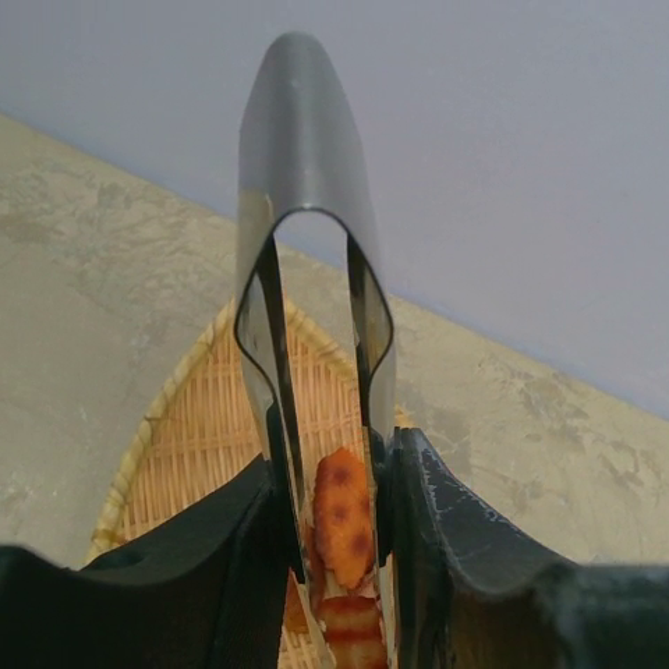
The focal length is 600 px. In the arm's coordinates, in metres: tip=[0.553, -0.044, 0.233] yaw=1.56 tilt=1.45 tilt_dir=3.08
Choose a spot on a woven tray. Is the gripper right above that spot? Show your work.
Woven tray: at (197, 442)
Where the gripper would land: (221, 600)
Gap right in the picture ≈ -0.028 m
Gap up in the picture ≈ 0.074 m
Picture right, in the arm's axes = (cos(yaw), sin(yaw)) = (cos(1.56), sin(1.56)) = (0.011, 1.000)
Picture up, in the arm's axes = (-sin(yaw), cos(yaw)) = (-1.000, 0.011)
Move = gap right × picture right + gap up × picture up = -0.028 × (0.011, 1.000) + 0.074 × (-1.000, 0.011) = (-0.074, -0.027) m
New position = tip + move = (0.553, -0.044) + (-0.074, -0.027) = (0.479, -0.071) m
Distance to move = √((-0.074)² + (-0.027)²) = 0.079 m
Lined up (within 0.02 m)? 0.079 ≥ 0.02, so no
